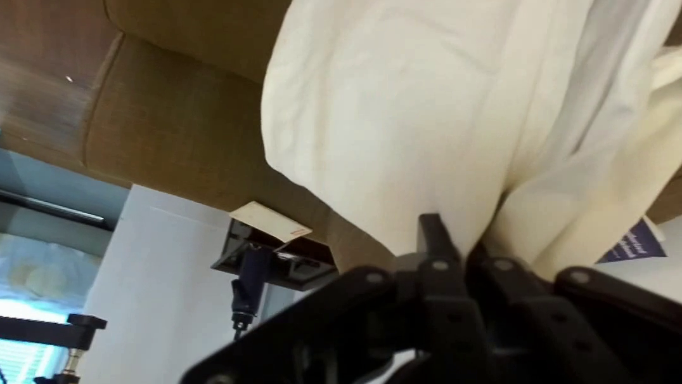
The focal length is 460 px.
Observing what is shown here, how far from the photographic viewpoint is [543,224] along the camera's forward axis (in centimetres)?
14.9

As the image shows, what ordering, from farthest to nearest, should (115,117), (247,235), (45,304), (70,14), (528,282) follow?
(45,304) > (247,235) > (70,14) > (115,117) > (528,282)

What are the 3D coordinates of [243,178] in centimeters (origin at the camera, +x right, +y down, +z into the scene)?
(-25.1, -3.4, 121.7)

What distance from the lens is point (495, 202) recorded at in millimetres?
156

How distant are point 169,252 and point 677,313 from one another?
3776 millimetres

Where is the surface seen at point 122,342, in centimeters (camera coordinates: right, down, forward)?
(-150.6, 103.8, 325.5)

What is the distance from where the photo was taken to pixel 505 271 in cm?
12.3

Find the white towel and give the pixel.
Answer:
(430,113)

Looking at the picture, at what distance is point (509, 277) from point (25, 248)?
5.937 metres

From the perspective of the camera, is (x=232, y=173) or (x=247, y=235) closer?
(x=232, y=173)

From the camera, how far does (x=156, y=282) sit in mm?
3468

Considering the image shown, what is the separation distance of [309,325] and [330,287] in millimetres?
16

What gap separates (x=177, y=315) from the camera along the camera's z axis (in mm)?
3393

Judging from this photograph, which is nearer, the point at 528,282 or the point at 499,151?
the point at 528,282

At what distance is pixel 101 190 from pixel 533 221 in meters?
4.975

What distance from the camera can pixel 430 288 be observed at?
0.114m

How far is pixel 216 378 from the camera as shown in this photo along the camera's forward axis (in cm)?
8.6

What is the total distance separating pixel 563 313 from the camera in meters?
0.097
